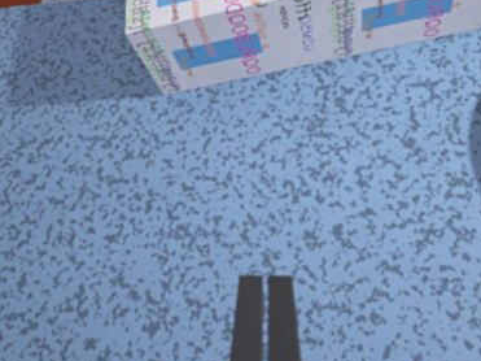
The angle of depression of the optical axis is 63°.
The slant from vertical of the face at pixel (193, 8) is 90°.
